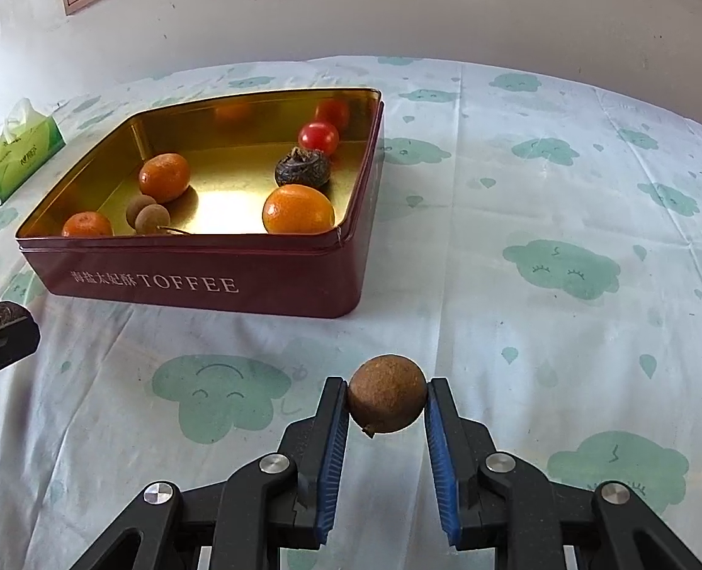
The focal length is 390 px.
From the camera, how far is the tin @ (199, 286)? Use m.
0.183 m
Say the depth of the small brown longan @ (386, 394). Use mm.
107 mm
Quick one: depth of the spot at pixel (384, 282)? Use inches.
7.9 in
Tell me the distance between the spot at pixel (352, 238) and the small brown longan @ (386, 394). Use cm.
7.6 cm
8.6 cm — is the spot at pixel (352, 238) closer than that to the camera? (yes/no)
No
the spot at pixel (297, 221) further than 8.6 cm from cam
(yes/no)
Yes
